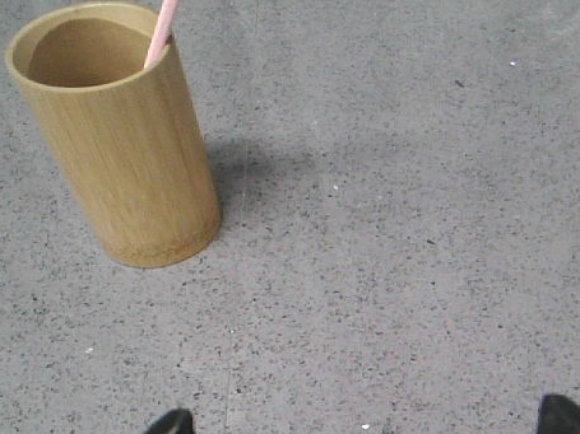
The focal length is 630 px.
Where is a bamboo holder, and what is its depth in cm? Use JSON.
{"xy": [117, 121], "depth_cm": 30.1}
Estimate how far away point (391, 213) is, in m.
0.419
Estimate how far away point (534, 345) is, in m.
0.353
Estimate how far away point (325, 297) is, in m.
0.375
